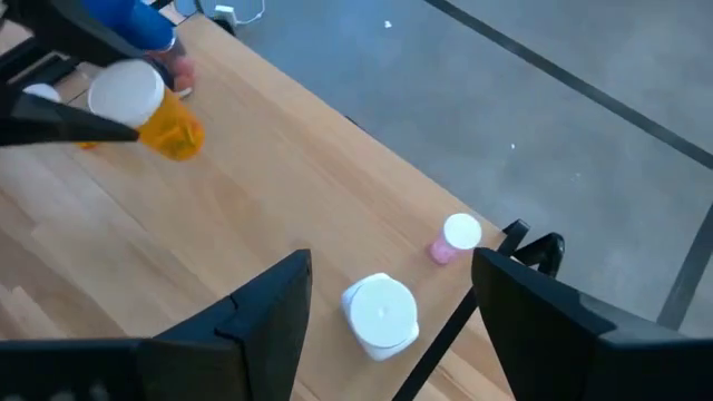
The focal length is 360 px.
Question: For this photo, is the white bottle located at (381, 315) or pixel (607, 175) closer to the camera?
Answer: white bottle located at (381, 315)

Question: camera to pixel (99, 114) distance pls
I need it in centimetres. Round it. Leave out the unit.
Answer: 22

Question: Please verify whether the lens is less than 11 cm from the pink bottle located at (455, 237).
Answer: No

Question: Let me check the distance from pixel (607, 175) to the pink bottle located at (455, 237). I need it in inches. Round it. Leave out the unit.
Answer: 61

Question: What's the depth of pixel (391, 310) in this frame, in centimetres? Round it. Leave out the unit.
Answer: 21

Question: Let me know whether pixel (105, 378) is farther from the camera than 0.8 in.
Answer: Yes

